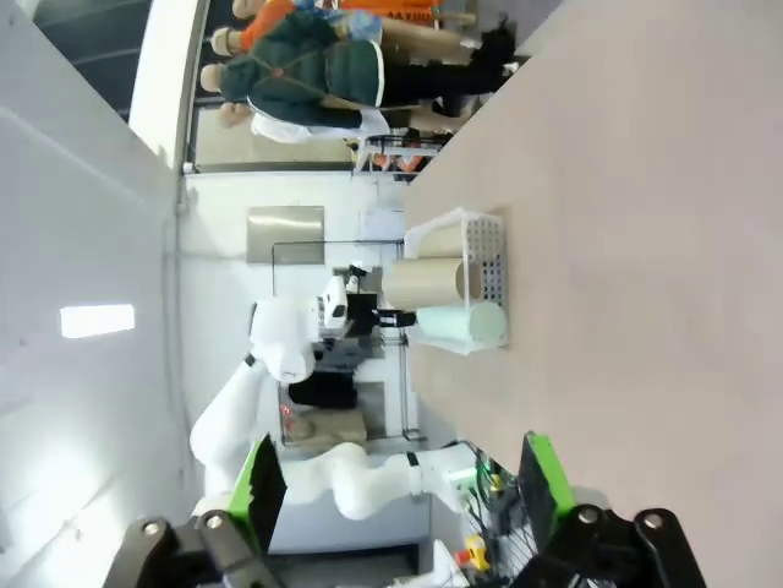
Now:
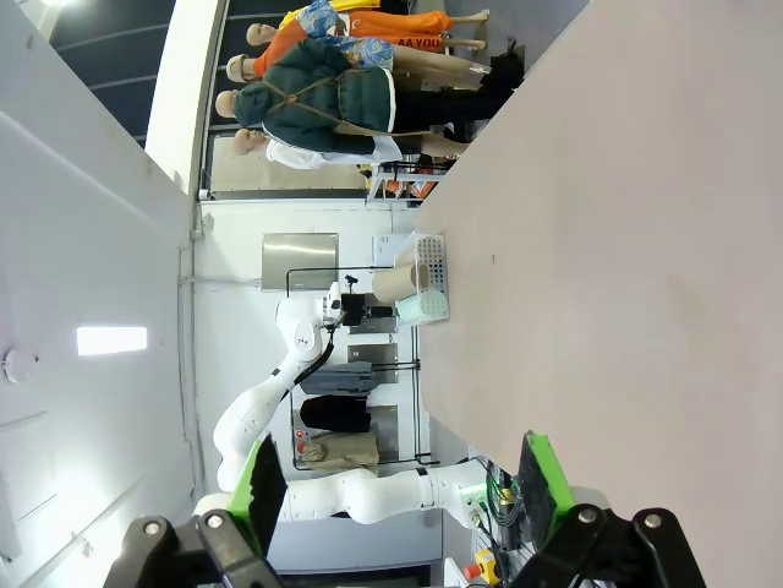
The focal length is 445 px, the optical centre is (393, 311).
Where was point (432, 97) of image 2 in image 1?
[421, 70]
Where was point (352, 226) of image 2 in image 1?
[339, 199]
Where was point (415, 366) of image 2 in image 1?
[402, 342]
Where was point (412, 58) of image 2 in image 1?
[401, 31]
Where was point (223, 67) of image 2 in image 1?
[208, 40]
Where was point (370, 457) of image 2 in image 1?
[357, 434]
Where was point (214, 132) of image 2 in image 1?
[199, 105]
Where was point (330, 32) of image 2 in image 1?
[318, 4]
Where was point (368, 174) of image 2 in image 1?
[355, 147]
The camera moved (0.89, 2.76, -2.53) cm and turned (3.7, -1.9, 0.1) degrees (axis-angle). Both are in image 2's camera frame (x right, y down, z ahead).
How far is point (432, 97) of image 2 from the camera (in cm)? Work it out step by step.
Same point in image 1: (421, 70)
Lens distortion: too large to triangulate
Estimated depth ≈ 204.9 cm
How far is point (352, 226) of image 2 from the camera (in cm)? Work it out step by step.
Same point in image 1: (339, 199)
Lens distortion: small
Corrected for the turn = (339, 199) rotated by (-3.7, 1.9, -0.1) degrees = (354, 230)
Shift in y = 230 - 226 = 4 px, too small to triangulate
Estimated depth ≈ 434.7 cm
